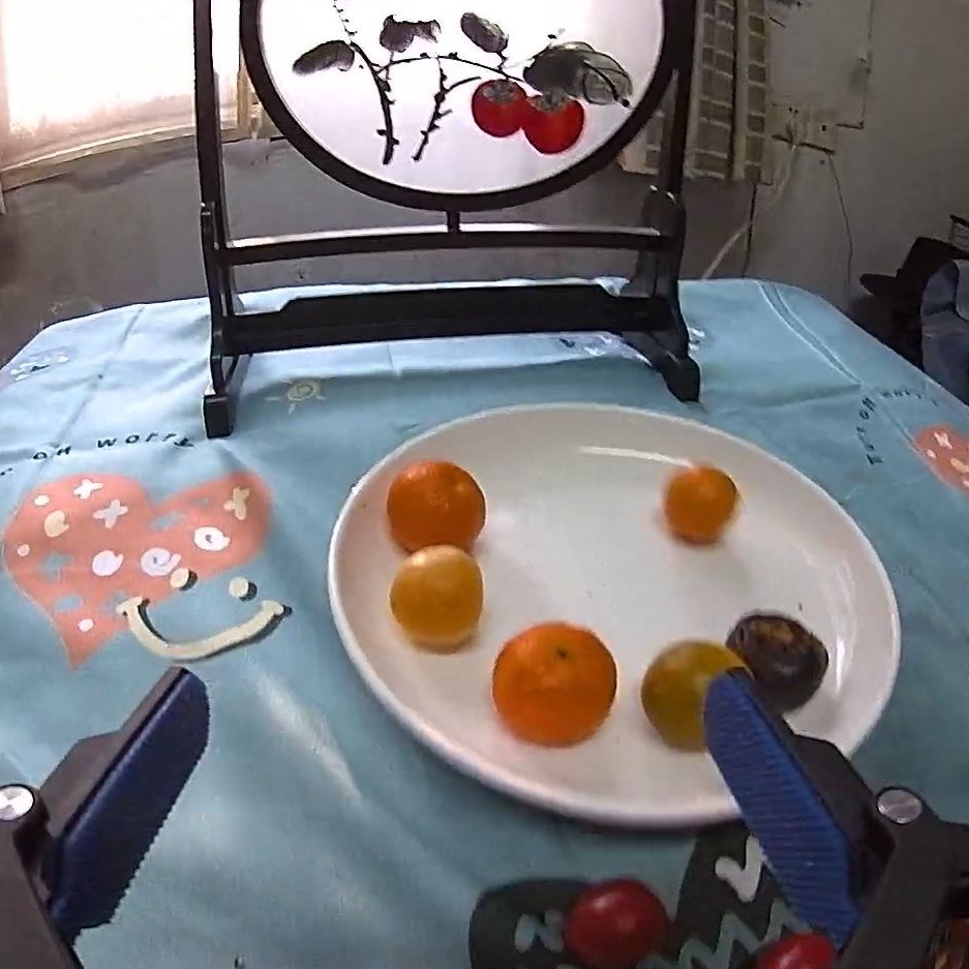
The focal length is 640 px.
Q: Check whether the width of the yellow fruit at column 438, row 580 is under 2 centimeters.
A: no
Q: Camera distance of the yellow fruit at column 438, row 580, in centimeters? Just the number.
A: 25
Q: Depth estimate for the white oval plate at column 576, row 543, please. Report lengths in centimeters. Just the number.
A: 31
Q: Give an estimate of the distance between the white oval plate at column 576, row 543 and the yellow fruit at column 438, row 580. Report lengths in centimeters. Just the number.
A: 9
